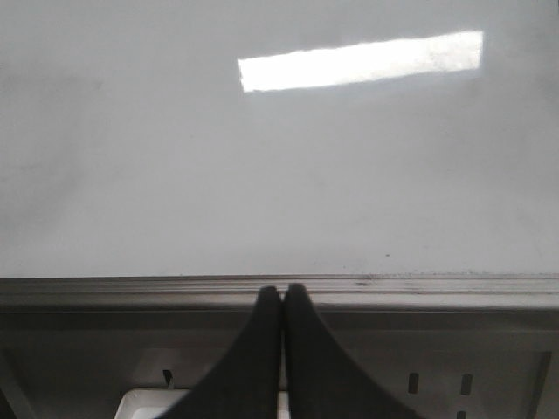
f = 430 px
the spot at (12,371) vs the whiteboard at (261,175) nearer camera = the whiteboard at (261,175)
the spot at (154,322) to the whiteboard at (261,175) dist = 4.6 inches
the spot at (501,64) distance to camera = 10.4 inches
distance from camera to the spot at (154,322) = 10.9 inches
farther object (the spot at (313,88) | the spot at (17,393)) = the spot at (17,393)
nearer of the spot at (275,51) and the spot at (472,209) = the spot at (472,209)
